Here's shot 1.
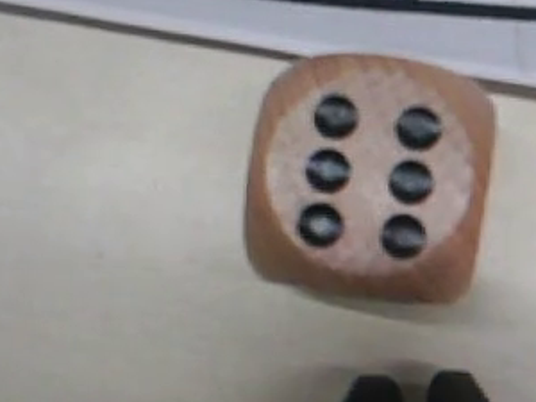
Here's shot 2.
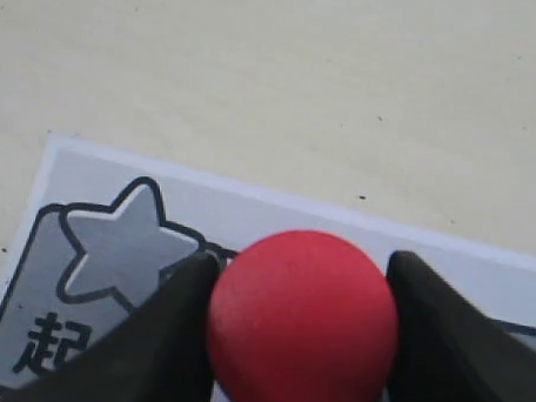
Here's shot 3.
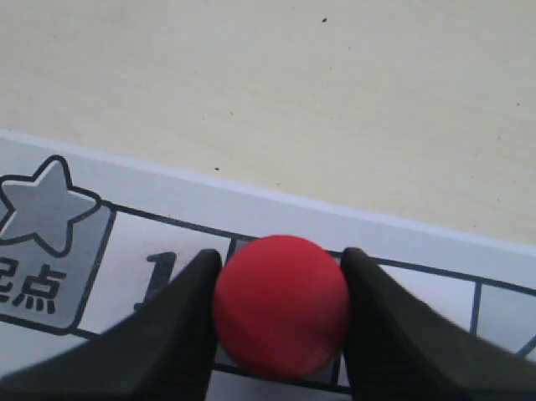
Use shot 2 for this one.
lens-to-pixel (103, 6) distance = 186 millimeters
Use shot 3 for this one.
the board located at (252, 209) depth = 163 millimeters
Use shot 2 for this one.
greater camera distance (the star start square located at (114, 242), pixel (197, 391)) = The star start square located at (114, 242)
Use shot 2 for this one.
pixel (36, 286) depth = 161 millimeters
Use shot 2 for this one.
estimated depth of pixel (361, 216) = 162 millimeters
